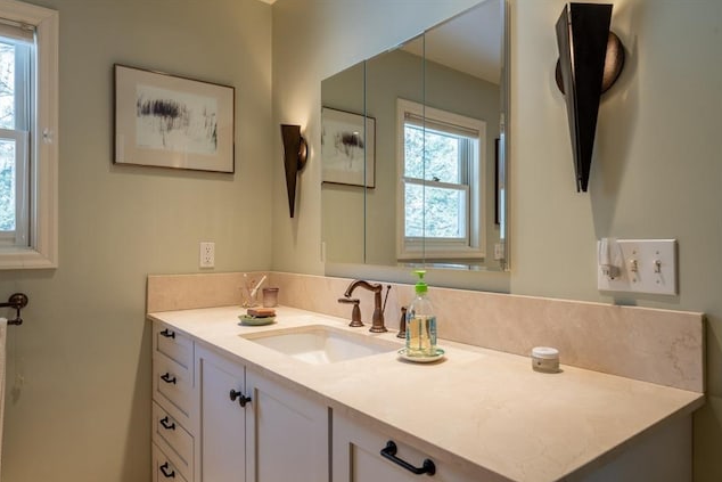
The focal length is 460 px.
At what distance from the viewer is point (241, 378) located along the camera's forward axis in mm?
1305

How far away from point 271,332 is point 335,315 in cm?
35

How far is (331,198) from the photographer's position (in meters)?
2.02

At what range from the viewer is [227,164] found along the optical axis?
2.23 meters

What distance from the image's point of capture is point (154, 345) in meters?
2.02

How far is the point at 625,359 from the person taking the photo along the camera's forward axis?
106cm

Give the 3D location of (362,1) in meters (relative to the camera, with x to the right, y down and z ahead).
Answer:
(0.01, -0.95, 1.85)

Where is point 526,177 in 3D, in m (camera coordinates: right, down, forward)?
(0.46, -0.18, 1.28)

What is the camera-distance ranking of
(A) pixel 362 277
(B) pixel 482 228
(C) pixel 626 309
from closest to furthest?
(C) pixel 626 309, (B) pixel 482 228, (A) pixel 362 277

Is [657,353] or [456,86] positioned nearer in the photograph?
[657,353]

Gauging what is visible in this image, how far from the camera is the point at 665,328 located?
995 millimetres

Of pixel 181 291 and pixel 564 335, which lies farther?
pixel 181 291

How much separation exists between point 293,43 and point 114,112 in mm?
879

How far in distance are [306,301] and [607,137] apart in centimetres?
141

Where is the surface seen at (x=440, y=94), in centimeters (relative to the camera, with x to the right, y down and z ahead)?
(26, -49, 153)

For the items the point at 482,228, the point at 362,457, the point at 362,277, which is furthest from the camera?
the point at 362,277

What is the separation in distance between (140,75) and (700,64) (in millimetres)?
1977

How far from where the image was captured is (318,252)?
82.3 inches

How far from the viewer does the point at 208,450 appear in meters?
1.51

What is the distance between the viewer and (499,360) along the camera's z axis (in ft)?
3.99

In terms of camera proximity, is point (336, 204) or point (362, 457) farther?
point (336, 204)

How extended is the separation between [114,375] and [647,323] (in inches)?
76.7

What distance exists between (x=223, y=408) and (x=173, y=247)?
3.05ft
